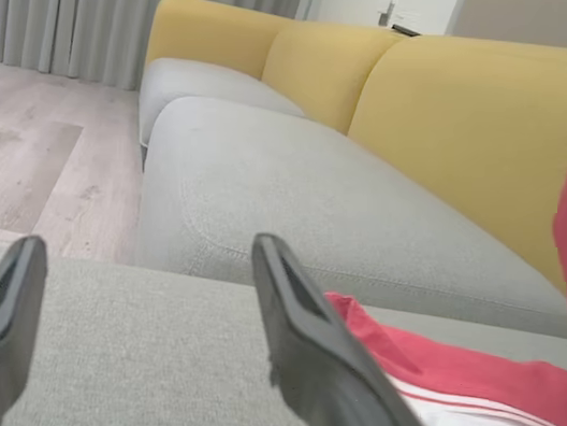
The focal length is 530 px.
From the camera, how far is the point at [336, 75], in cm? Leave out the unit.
190
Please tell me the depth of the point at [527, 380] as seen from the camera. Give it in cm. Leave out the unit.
36
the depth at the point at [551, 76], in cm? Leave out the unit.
107
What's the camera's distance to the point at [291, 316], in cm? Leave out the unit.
8
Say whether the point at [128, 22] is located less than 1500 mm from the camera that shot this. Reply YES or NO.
NO
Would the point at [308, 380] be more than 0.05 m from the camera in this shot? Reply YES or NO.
YES
